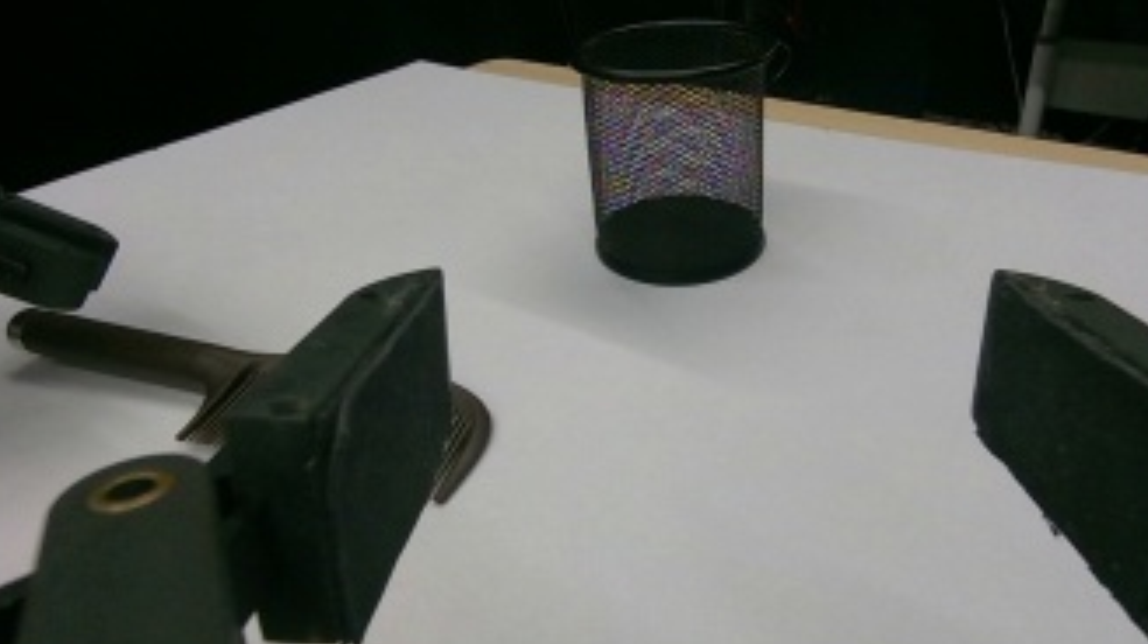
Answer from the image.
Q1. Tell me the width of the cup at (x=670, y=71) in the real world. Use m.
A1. Measured across, the cup at (x=670, y=71) comes to 0.07 m.

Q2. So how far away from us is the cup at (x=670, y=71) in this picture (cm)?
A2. From the viewpoint of this photo, the cup at (x=670, y=71) is 30 cm away.

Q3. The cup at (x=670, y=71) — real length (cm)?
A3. The maximum extent of the cup at (x=670, y=71) is roughly 12 cm.

